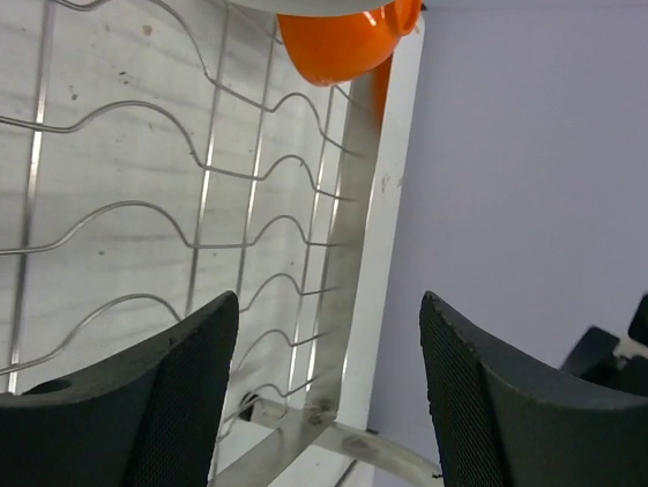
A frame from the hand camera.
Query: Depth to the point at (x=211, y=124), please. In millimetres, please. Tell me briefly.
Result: About 285 millimeters.
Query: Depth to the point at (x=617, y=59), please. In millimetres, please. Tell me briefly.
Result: About 620 millimeters.
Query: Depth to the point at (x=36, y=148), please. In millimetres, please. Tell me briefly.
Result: About 191 millimeters.
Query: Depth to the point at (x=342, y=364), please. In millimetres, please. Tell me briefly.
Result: About 365 millimeters.
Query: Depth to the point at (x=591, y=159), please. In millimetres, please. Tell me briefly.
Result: About 641 millimeters.
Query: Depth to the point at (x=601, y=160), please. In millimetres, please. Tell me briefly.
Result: About 636 millimeters.
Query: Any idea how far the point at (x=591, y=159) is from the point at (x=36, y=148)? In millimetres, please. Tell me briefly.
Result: About 689 millimeters.
